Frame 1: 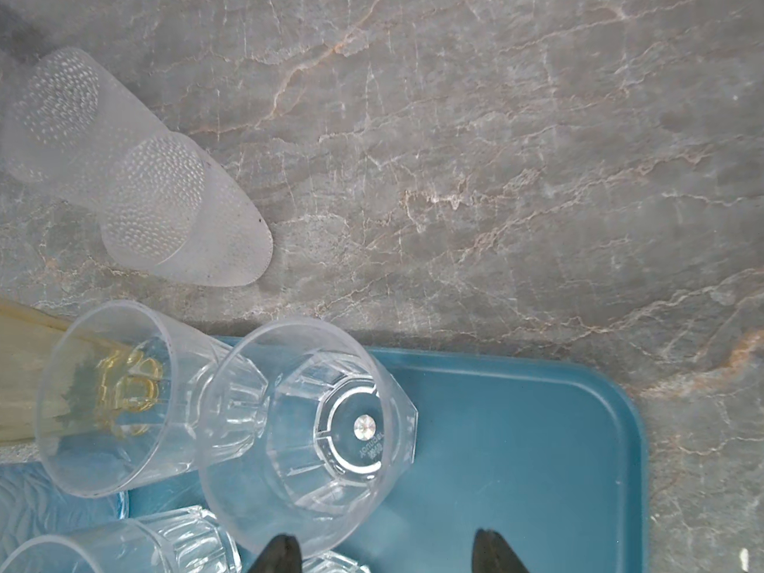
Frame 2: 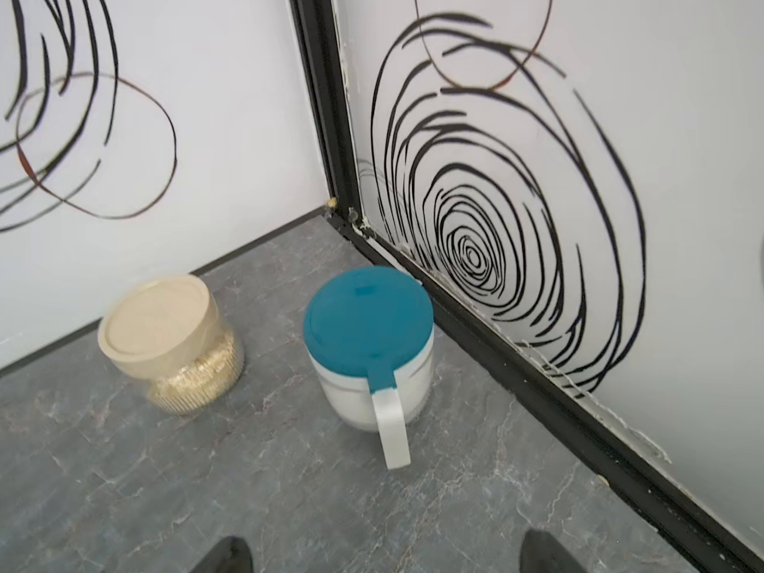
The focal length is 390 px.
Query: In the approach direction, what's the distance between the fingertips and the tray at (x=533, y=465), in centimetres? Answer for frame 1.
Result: 8.9 cm
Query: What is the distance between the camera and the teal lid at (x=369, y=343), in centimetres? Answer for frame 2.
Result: 23.6 cm
